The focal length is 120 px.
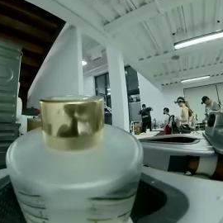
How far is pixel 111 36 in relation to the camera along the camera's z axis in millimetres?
2094

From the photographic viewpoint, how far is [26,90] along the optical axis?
7.026 ft

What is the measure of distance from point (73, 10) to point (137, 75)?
5004mm

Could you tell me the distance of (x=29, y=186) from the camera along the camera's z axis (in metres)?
0.05

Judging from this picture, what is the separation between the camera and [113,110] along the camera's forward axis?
2200 millimetres

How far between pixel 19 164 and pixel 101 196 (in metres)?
0.05

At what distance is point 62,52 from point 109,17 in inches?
39.03

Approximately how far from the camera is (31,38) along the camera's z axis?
145.7 cm

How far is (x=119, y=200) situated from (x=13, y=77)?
1.23m

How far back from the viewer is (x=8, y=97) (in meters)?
0.82

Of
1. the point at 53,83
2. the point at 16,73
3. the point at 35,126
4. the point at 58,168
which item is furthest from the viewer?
the point at 53,83

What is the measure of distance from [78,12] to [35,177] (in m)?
1.94

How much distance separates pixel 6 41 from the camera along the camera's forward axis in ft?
2.54

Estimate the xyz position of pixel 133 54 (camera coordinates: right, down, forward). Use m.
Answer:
(0.609, -1.452, 3.110)

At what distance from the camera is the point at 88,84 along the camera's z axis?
18.055 feet

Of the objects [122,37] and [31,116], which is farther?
[122,37]

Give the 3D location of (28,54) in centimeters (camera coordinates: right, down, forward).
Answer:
(-134.5, -97.8, 165.2)

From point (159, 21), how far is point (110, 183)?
270.8 cm

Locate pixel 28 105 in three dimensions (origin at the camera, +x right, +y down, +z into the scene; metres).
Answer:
(-1.762, -0.128, 2.264)

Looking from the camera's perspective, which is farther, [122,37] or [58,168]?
[122,37]

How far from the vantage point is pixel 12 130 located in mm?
840

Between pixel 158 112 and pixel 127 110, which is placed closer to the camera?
pixel 127 110

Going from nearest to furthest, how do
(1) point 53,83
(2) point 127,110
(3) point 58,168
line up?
1. (3) point 58,168
2. (1) point 53,83
3. (2) point 127,110
